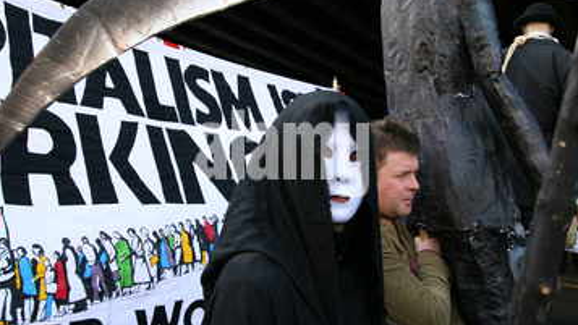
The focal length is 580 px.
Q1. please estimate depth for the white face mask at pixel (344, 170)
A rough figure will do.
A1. 1.4 metres.

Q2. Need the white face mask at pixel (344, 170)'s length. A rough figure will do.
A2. 0.3 metres.

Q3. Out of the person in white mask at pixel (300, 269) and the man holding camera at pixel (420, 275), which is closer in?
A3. The person in white mask.

